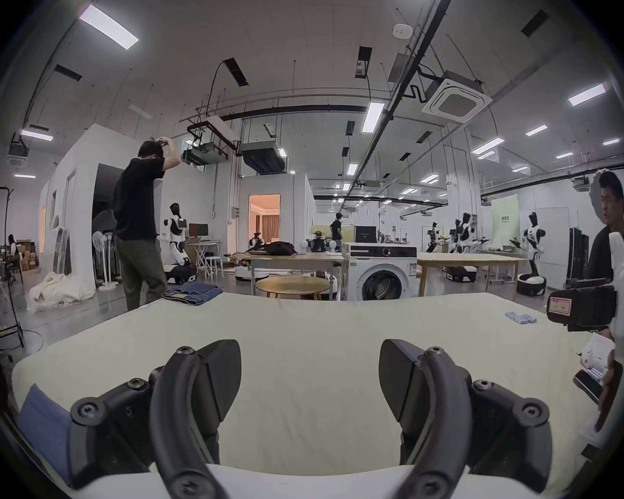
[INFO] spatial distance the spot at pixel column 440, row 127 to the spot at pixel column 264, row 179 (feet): 22.7
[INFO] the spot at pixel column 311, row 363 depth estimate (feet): 1.5
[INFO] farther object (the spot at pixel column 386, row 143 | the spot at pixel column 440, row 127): spot at pixel column 386, row 143
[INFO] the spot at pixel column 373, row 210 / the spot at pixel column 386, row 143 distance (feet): 10.4
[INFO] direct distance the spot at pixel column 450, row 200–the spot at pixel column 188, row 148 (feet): 29.5
